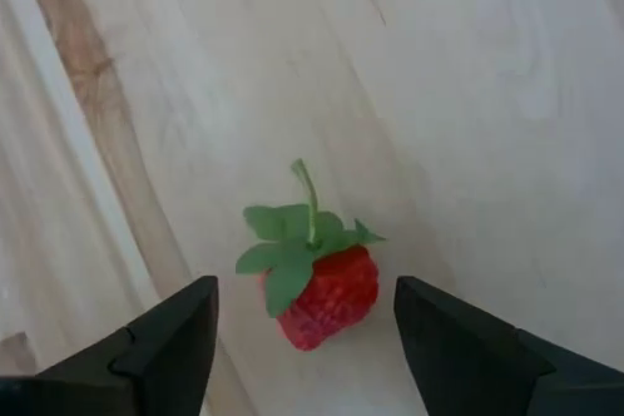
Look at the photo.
Question: Relative to the gripper's current aim, how far over and up or down is the strawberry at (322,292)? Reply in plain English.
Answer: 0.1 cm to the right and 0.4 cm up to line up with the strawberry at (322,292).

